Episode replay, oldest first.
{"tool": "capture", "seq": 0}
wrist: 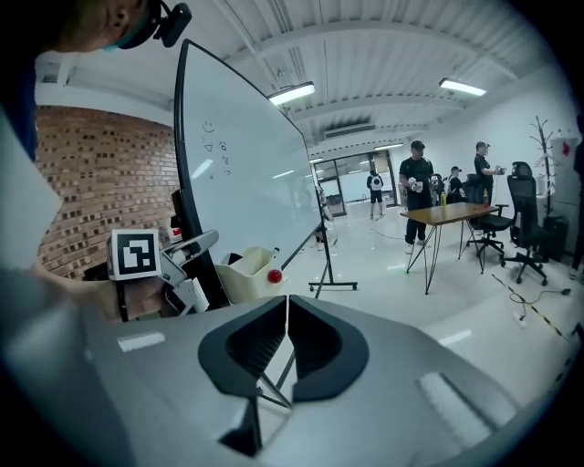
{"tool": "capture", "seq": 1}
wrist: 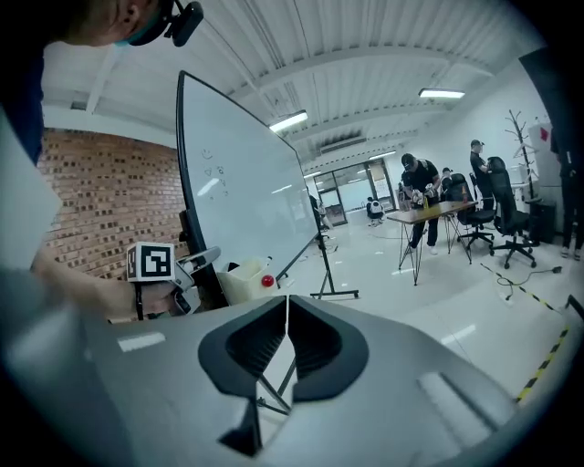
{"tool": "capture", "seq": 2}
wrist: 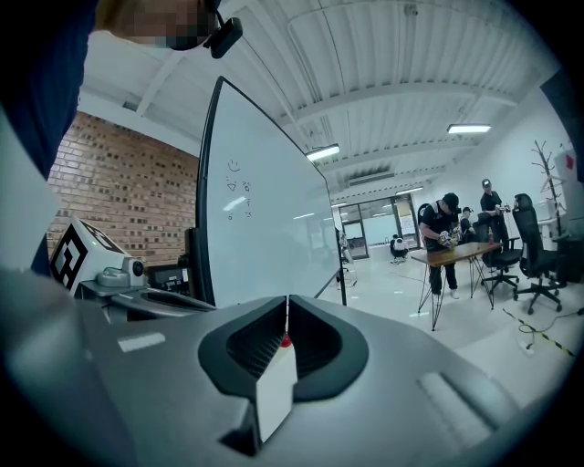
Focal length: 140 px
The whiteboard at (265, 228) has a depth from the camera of 0.40 m.
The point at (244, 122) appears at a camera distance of 0.38 m.
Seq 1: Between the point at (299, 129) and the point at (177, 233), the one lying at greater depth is the point at (299, 129).
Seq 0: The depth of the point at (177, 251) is 0.16 m.
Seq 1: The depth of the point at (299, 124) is 2.28 m.
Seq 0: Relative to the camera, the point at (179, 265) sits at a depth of 0.16 m.
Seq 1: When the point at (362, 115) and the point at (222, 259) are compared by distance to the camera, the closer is the point at (222, 259).
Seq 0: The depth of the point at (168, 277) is 0.14 m.
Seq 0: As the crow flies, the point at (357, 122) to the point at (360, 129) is 0.30 m.
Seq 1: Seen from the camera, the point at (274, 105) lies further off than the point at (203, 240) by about 1.35 m.
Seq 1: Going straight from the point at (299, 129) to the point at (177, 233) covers 2.80 m.
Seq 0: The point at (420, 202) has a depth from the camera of 1.47 m.
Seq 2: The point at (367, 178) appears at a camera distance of 3.19 m.
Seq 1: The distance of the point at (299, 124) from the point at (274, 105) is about 0.80 m.
